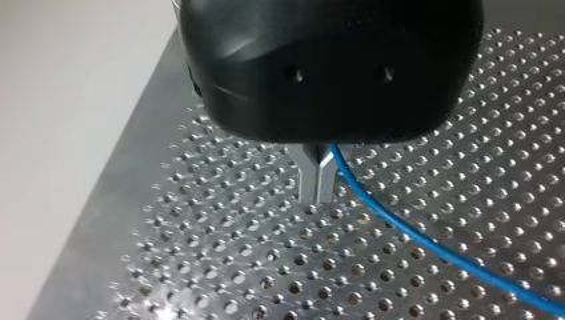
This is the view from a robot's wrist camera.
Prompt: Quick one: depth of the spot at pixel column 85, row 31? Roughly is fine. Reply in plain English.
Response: Roughly 0.42 meters.

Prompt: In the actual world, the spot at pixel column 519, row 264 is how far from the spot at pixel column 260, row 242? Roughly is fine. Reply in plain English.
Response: The distance is about 0.18 meters.

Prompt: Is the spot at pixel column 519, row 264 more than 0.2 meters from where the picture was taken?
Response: yes

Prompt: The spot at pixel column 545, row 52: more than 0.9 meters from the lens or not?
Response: no

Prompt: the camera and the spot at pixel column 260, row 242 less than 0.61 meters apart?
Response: yes

